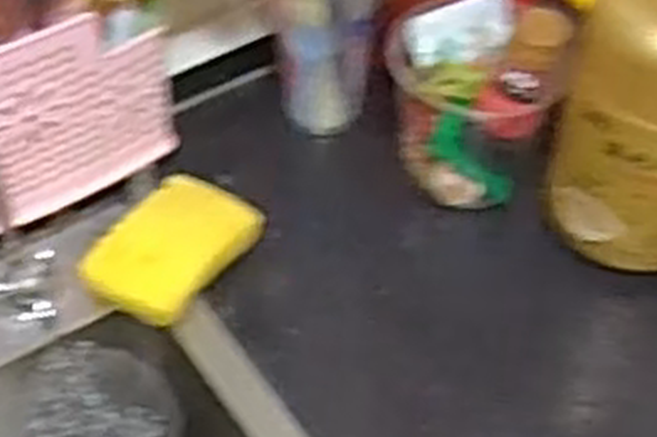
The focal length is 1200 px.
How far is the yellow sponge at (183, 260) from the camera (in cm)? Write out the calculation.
Endpoints: (111, 306), (228, 191)
Real span: about 10.1 cm
Apparent span = sqrt((228 - 111)^2 + (306 - 191)^2) = 164 px
Distance = focal length * real span / apparent span = 1200 * 10.1 / 164 = 73.9 cm
